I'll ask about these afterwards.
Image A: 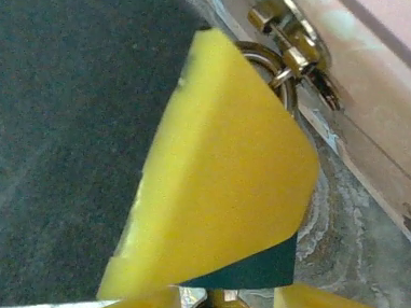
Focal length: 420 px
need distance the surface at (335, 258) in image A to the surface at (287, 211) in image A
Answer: 74mm
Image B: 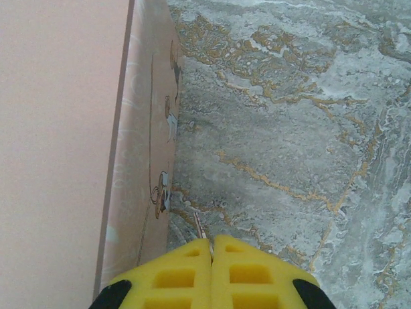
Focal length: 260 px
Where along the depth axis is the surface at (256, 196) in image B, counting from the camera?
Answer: 148mm
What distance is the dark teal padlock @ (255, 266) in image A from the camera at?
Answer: 77mm
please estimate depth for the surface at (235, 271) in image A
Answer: 75mm
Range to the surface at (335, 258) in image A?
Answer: 132mm
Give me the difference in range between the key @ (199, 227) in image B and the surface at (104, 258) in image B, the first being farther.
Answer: 81mm
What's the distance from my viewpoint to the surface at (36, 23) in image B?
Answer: 74mm
